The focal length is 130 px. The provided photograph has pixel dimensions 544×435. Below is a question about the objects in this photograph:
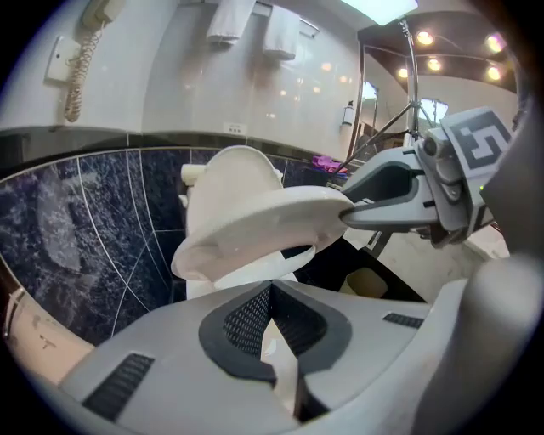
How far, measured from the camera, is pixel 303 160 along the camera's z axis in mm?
671

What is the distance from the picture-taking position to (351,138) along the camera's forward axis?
71.4 centimetres

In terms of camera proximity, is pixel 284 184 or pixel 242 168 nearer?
pixel 242 168

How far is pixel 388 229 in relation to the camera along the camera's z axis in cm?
9.7

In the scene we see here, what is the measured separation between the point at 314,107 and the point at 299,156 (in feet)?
0.957

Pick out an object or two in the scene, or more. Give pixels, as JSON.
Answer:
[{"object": "toilet seat", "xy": [256, 223]}]

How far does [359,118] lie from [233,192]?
0.977 meters

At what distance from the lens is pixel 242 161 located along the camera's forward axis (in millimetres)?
393

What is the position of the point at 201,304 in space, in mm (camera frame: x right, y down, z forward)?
(-38, 51, 60)

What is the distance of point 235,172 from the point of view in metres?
0.393

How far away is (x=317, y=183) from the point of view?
0.623 meters

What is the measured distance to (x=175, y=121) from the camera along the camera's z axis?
1.239 ft

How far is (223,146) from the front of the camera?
0.501 m

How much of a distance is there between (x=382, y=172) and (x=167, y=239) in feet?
2.780

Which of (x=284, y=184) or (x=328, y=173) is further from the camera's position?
(x=284, y=184)

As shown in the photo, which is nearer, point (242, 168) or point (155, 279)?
point (242, 168)

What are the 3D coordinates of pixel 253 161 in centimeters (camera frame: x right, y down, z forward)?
(-5.0, -17.9, 40.5)
